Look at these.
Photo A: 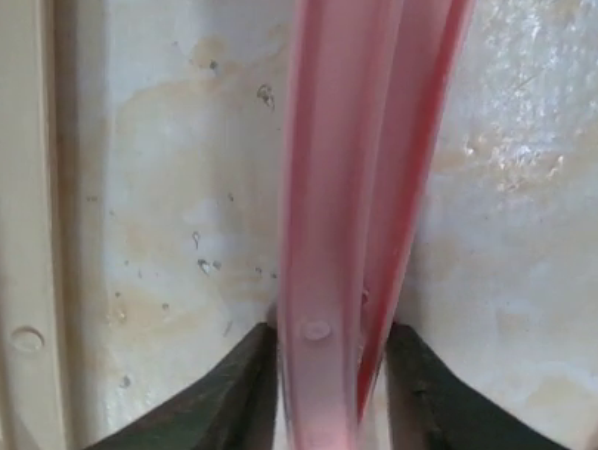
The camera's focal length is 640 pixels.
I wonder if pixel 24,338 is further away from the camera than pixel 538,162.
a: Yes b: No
a

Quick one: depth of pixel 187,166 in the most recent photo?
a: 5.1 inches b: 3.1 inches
a

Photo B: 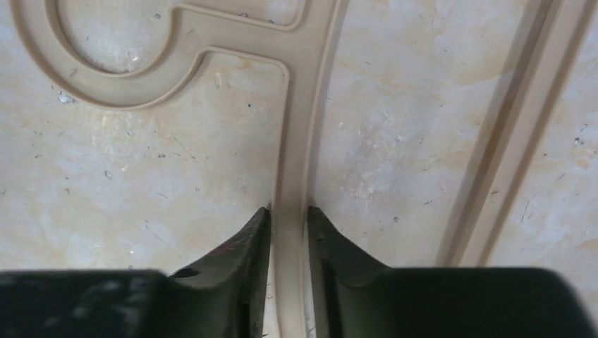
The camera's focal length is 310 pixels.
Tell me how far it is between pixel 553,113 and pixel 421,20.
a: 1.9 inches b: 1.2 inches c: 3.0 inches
c

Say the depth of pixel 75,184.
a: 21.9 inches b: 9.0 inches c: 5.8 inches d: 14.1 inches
c

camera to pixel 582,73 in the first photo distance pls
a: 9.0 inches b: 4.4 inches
b

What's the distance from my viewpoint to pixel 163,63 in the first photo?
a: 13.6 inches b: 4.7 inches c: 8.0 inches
b

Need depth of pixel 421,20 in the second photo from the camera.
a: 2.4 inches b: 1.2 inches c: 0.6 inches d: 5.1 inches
d

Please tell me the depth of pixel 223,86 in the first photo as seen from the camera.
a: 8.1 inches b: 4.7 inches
b

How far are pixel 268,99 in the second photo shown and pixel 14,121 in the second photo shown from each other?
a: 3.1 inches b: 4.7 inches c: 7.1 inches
b

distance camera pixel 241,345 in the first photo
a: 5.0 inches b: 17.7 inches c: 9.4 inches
a

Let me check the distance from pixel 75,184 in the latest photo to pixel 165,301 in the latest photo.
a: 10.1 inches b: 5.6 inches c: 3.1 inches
b

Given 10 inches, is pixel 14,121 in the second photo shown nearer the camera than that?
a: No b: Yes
b

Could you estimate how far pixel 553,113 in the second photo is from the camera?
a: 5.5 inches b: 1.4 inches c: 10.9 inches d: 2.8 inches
a

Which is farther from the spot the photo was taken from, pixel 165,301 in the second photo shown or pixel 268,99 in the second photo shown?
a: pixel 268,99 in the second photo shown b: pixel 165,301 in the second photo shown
a

